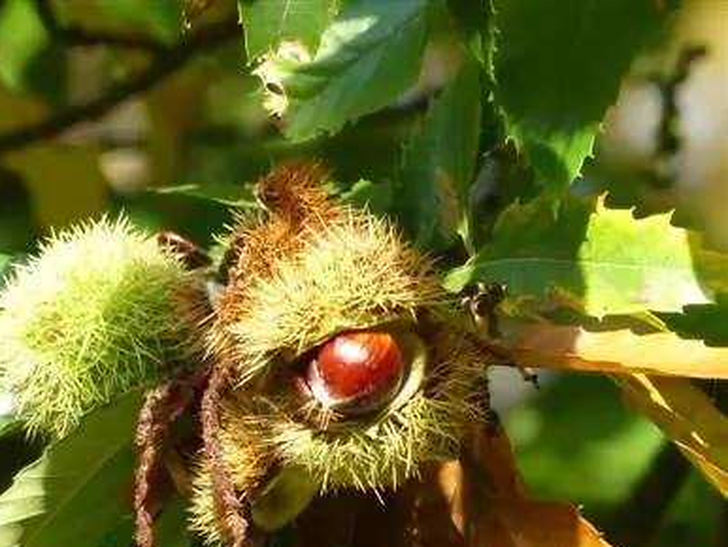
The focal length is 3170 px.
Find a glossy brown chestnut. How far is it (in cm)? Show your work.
Position in the image: (355, 370)
Endpoints: (306, 385), (402, 357)
Size in the image = √((402 - 306)² + (385 - 357)²) = 100 px
Real size ≈ 2.2 cm
Depth = focal length × real size / size in the image = 3170 × 2.2 / 100 = 69.7 cm
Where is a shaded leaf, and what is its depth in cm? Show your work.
Position in the image: (442, 165)
Endpoints: (421, 248), (468, 59)
Size in the image = √((468 - 421)² + (248 - 59)²) = 195 px
Real size ≈ 4.7 cm
Depth = focal length × real size / size in the image = 3170 × 4.7 / 195 = 76.4 cm
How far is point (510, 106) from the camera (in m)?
0.721
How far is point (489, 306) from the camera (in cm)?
72.5
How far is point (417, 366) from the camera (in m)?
0.712
